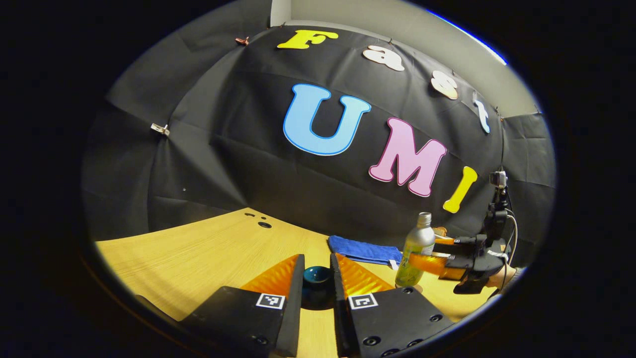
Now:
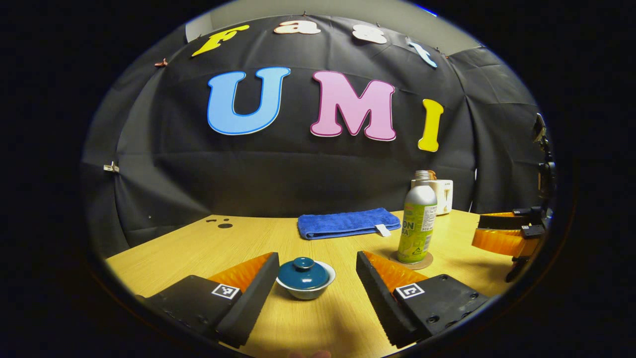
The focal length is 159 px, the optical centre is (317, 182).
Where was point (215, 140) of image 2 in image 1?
[282, 147]
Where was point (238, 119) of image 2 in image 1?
[312, 137]
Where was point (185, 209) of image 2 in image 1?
[225, 195]
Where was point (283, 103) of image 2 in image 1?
[355, 138]
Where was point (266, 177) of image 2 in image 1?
[316, 195]
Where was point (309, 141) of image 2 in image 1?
[363, 179]
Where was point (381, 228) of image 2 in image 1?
[393, 263]
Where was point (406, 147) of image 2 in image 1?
[433, 204]
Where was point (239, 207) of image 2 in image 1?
[276, 209]
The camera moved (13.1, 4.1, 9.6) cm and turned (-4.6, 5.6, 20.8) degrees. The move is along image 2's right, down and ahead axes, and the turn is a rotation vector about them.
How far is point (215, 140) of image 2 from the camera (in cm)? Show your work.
In image 1: (282, 147)
Lens distortion: too large to triangulate
Estimated depth ≈ 48.6 cm
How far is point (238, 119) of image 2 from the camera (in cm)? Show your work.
In image 1: (312, 137)
Lens distortion: too large to triangulate
Estimated depth ≈ 48.1 cm
